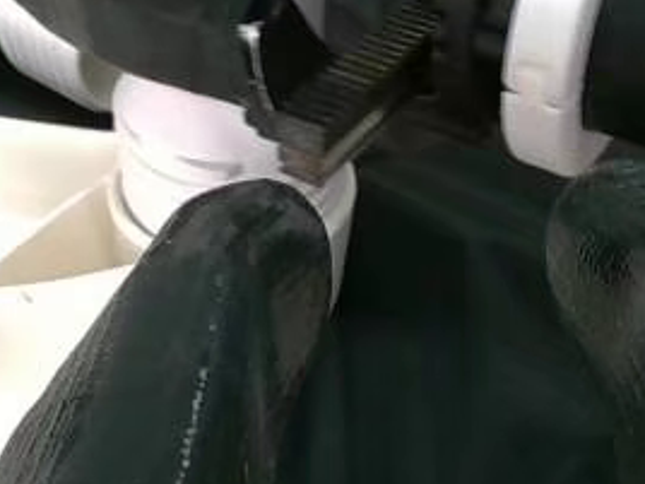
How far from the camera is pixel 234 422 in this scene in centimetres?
6.6

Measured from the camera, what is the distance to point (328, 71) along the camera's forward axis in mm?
152

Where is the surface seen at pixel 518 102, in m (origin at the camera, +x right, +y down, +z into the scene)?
(0.029, -0.021, 0.144)

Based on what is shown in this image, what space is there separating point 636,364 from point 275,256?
1.22 inches

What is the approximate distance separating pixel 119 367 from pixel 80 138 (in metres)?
0.166

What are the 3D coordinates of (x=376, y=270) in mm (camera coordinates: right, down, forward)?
(14, 7, 256)

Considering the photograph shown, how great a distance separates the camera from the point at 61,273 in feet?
0.692

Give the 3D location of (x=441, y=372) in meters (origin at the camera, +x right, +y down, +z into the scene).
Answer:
(0.029, 0.031, 0.235)

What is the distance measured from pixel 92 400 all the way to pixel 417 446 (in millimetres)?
164

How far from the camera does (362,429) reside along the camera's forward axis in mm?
224

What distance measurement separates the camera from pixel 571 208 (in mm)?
92

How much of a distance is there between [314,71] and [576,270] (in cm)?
7.1

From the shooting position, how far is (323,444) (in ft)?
0.725

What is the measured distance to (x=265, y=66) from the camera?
0.471ft

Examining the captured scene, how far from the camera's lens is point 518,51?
13.9 centimetres

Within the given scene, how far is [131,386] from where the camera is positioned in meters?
0.065
